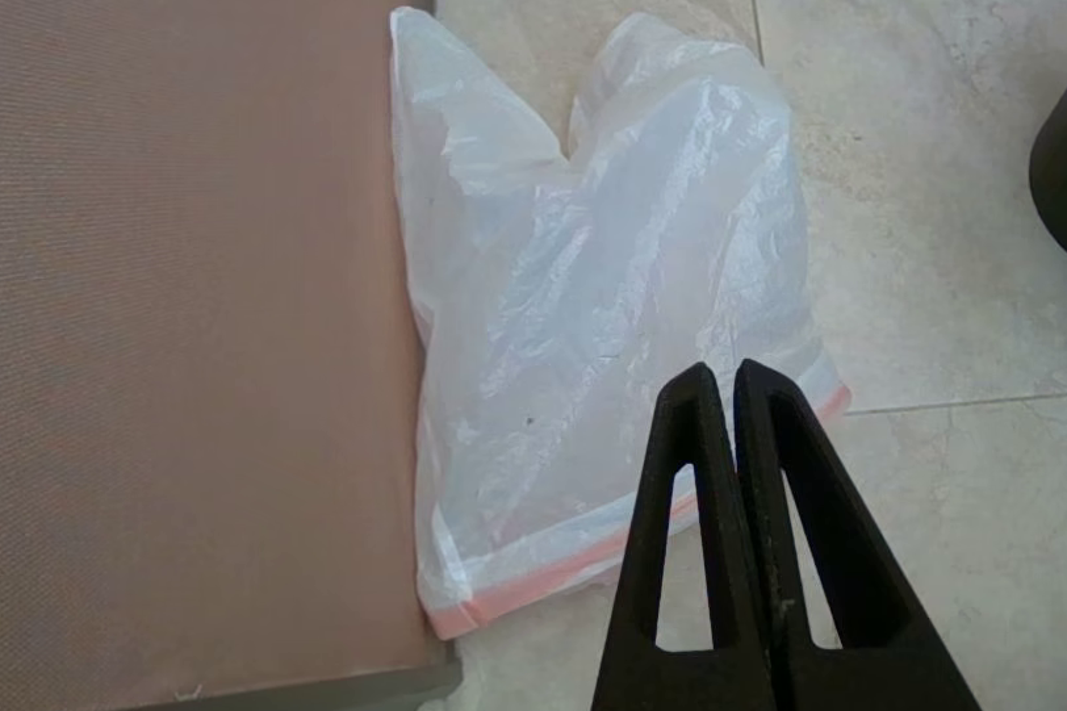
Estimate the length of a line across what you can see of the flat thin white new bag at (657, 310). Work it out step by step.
Physical size ≈ 27.5 cm
Opposite edges: (417, 324), (810, 302)
Apparent size = √((810 − 417)² + (324 − 302)²) = 394 px
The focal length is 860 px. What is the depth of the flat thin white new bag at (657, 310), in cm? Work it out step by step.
Distance from the camera = focal length × physical size / apparent size = 860 × 27.5 / 394 = 60.0 cm
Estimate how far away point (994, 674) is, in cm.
66.1
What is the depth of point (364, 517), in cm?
49.2
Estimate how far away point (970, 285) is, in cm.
73.3
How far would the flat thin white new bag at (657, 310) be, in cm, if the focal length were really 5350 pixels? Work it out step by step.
Distance from the camera = focal length × physical size / apparent size = 5350 × 27.5 / 394 = 373.4 cm
